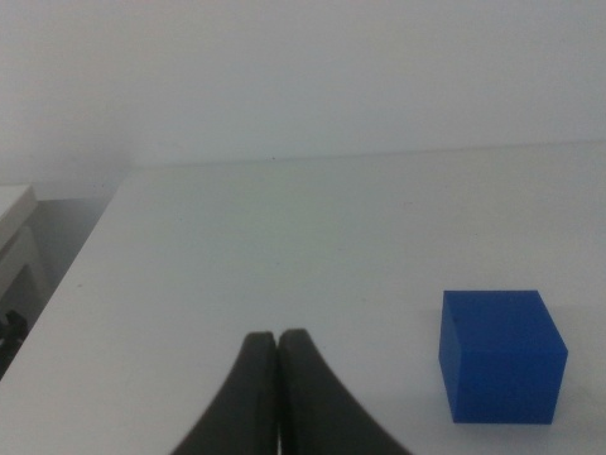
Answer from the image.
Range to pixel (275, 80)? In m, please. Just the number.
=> 0.585
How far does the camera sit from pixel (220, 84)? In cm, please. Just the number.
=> 58.4
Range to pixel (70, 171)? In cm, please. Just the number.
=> 62.7
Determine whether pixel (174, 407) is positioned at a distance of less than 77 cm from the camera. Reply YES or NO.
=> YES
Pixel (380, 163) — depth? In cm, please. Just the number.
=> 60.4
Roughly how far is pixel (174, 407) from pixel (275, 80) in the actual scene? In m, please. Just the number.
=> 0.366
